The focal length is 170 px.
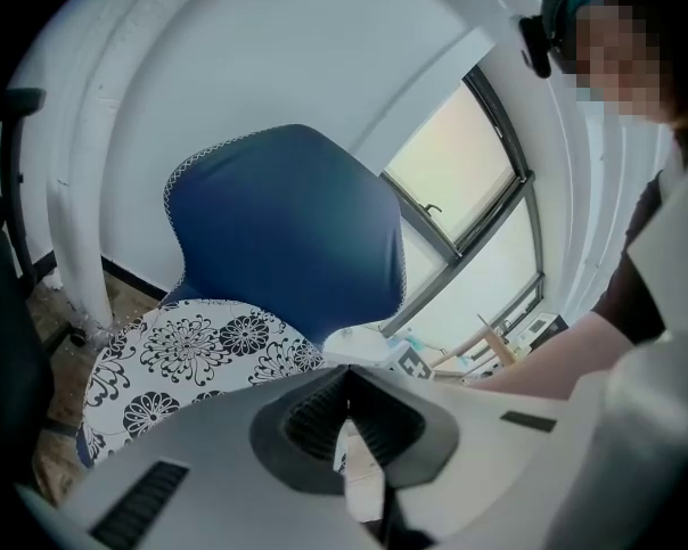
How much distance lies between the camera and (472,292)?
1.27m

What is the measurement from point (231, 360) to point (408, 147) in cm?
101.7

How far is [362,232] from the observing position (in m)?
0.32

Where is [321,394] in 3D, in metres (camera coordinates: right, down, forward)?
(-0.011, 0.061, 0.076)

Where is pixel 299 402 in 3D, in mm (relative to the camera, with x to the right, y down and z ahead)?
(-19, 54, 62)

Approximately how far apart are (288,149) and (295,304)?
0.961 ft

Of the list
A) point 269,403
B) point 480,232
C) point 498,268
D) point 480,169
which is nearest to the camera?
point 269,403

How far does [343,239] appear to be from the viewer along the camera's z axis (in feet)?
1.02

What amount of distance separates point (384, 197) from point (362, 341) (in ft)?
3.69

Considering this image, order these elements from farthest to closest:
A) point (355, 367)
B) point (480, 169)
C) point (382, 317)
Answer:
1. point (480, 169)
2. point (382, 317)
3. point (355, 367)

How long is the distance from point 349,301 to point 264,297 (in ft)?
0.58

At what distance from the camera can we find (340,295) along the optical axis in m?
0.34

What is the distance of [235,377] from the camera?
231 mm

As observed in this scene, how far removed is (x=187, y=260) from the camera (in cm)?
27.7

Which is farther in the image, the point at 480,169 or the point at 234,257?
the point at 480,169

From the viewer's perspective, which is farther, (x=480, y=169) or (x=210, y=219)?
(x=480, y=169)

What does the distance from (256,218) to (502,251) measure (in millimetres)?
1617

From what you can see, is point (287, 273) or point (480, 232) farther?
point (480, 232)

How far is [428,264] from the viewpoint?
107.3 cm

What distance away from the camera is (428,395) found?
0.209 ft

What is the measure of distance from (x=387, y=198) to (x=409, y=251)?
729mm

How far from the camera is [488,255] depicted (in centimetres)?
106.6

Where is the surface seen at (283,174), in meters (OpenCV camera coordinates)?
(-0.100, -0.165, 0.251)
